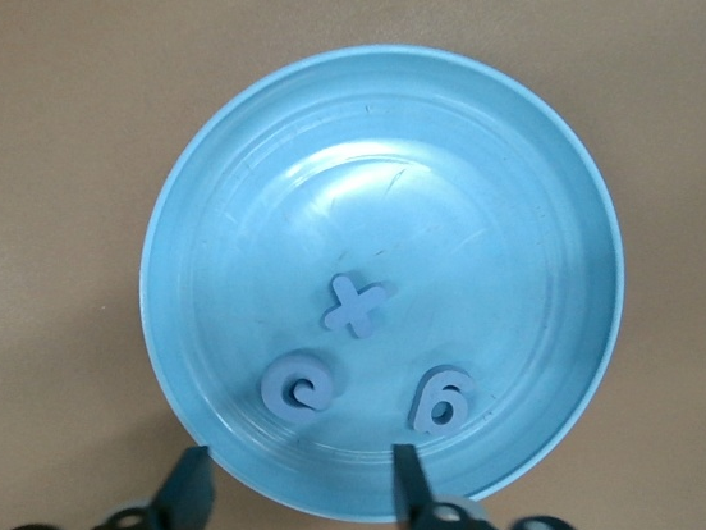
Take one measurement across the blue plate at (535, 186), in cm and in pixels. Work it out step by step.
True size ≈ 19.3 cm
Opposite edges: (146, 342), (616, 221)
Apparent size = √((616 − 146)² + (342 − 221)²) = 485 px
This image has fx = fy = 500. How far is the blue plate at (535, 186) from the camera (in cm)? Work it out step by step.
Distance from the camera = focal length × true size ÷ apparent size = 500 × 19.3 ÷ 485 = 19.9 cm
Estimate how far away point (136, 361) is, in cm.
22.5
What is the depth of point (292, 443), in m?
0.22
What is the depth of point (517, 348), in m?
0.22
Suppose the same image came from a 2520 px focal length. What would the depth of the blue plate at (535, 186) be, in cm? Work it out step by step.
Distance from the camera = focal length × true size ÷ apparent size = 2520 × 19.3 ÷ 485 = 100.3 cm
